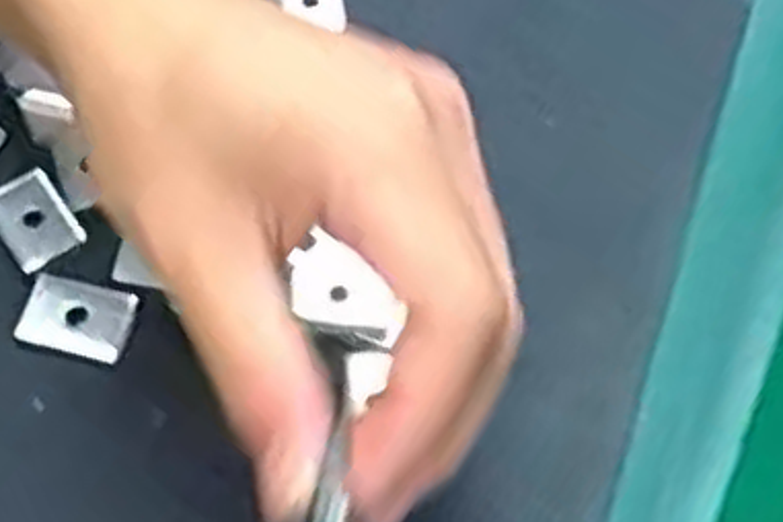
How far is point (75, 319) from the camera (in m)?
0.352
